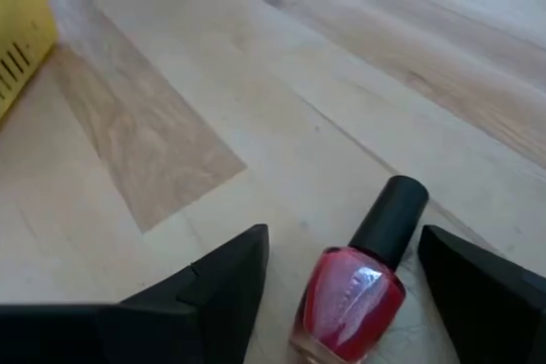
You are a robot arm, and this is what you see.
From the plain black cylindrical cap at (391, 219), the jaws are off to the left as seen in the photo.
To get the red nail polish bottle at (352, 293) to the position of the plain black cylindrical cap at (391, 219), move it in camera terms 1.4 cm right, 1.6 cm up and 1.9 cm forward.
